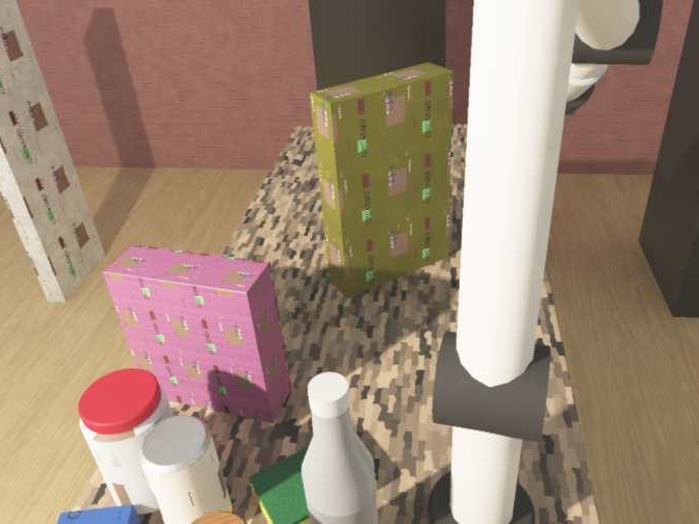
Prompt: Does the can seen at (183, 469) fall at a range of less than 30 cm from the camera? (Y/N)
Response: N

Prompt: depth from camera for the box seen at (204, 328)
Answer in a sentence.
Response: The depth of the box seen at (204, 328) is 66.8 cm.

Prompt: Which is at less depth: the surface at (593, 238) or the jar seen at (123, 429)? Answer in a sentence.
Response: For the surface at (593, 238) versus the jar seen at (123, 429), closer to the camera is the jar seen at (123, 429).

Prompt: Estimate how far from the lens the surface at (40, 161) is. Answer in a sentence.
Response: Measured from the camera, the surface at (40, 161) is 229.1 cm away.

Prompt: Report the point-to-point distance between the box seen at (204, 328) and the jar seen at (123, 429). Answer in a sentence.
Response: Measured in 3D, the distance from the box seen at (204, 328) to the jar seen at (123, 429) is 14.2 cm.

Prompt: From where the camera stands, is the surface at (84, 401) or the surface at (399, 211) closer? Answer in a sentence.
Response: Comparing how far the surface at (84, 401) and the surface at (399, 211) are from the camera, the nearer is the surface at (84, 401).

